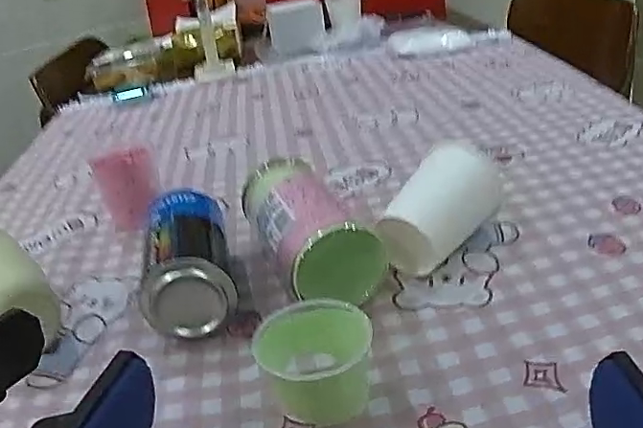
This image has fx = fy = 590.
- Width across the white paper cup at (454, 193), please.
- 59 mm
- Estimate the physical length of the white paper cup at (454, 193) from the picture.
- 106 mm
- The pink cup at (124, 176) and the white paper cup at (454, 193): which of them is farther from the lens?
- The pink cup
